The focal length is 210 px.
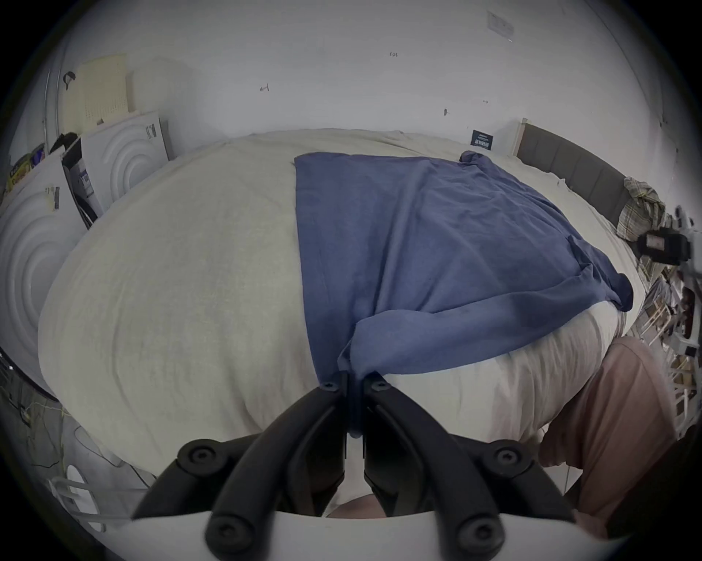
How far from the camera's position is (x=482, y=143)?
3.197 feet

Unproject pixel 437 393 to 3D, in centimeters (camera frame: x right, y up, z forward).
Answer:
(5.8, -7.6, 12.0)

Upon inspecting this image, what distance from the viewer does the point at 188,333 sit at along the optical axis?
0.130 meters

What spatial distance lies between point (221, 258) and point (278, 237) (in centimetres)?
6.4

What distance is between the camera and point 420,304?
161mm

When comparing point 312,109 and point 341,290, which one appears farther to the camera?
point 312,109

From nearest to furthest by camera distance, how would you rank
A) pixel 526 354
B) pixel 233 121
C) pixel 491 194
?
pixel 526 354
pixel 491 194
pixel 233 121

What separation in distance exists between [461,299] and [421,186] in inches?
8.40

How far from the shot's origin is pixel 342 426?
80 millimetres

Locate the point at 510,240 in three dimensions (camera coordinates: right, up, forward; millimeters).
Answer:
(219, 57, 230)

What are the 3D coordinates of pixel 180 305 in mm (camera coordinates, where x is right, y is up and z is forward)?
(-153, -22, 145)

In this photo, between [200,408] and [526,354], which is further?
[526,354]

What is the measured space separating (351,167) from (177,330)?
1.123ft

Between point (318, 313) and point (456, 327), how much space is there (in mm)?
103

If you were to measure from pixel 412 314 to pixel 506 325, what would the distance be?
0.088 meters

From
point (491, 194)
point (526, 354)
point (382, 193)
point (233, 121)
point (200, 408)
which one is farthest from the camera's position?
point (233, 121)

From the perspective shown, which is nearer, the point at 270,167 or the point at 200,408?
the point at 200,408

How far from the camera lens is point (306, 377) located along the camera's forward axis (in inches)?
4.89

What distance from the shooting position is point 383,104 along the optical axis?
0.823 m

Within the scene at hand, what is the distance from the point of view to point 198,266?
17.5 centimetres

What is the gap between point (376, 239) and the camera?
0.207m

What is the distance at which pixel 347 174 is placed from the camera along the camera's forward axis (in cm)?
30.7

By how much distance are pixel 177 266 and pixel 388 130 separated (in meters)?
1.169
